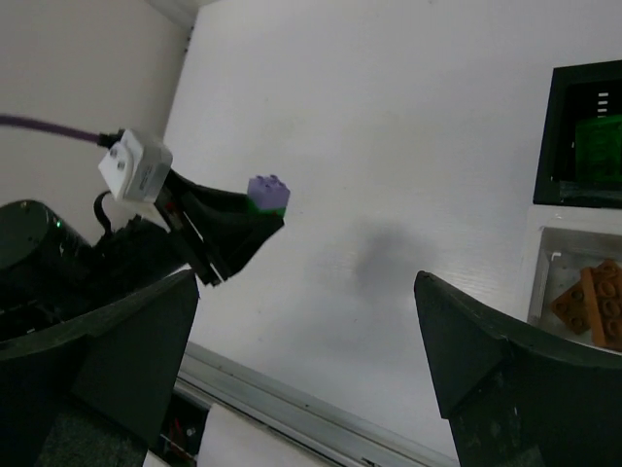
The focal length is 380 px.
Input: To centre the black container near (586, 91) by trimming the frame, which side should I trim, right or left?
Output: left
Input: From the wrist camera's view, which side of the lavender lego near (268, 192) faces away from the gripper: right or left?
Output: left
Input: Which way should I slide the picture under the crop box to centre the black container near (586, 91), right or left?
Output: left
